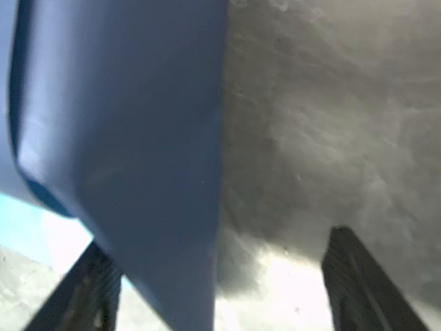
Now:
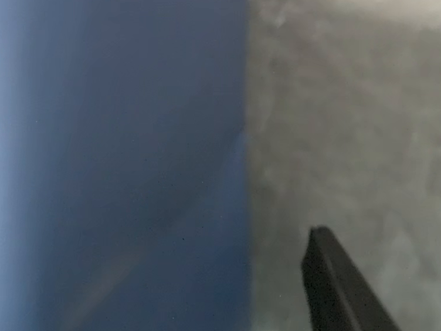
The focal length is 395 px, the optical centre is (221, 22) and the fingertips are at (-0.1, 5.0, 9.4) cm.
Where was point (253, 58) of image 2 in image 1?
[261, 36]
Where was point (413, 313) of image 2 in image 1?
[385, 243]
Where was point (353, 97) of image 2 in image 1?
[342, 68]
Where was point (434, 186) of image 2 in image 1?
[404, 140]
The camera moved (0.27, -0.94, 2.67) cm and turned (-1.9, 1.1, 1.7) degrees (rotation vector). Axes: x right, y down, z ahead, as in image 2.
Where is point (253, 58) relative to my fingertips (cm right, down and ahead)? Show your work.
In image 1: (261, 36)
Lens distortion: small
With the camera's turn undone = (261, 36) rotated by (1.9, -1.1, -1.7) degrees = (254, 22)
Disparity in y = 22 − 58 = -36 px
Pixels from centre = 22 − 22 = 0 px
Depth = (focal length × move down − pixels from centre × move ahead) ÷ disparity = (395 × (-0.94) − 0 × 2.67) ÷ (-36) = (-371.3 − 0) ÷ (-36) = -371.3 ÷ (-36) = 10.3 cm
Right of the camera = (x − centre x) × depth ÷ focal length = (253 − 221) × 10.3 ÷ 395 = 0.8 cm
Down from the camera = (y − centre y) × depth ÷ focal length = (58 − 22) × 10.3 ÷ 395 = 0.9 cm
From the fingertips = (right, down, depth) − fingertips = (0.8, 0.9, 10.3) − (-0.1, 5.0, 9.4) = (0.9, -4.1, 0.9) cm
Would the fingertips close on that exact spot? no
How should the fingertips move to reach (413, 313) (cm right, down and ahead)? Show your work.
In image 1: (385, 243)
Lens distortion: small
With the camera's turn undone = (385, 243) rotated by (1.9, -1.1, -1.7) degrees = (380, 220)
Disparity in y = 220 − 313 = -93 px
Pixels from centre = 220 − 22 = 198 px
Depth = (focal length × move down − pixels from centre × move ahead) ÷ disparity = (395 × (-0.94) − 198 × 2.67) ÷ (-93) = (-371.3 − 528.66) ÷ (-93) = -899.96 ÷ (-93) = 9.7 cm
Right of the camera ≈ 4.7 cm
Down from the camera ≈ 6.7 cm
From the fingertips = (right, down, depth) − fingertips = (4.7, 6.7, 9.7) − (-0.1, 5.0, 9.4) = (4.8, 1.7, 0.3) cm
Would the fingertips close on that exact spot? maybe
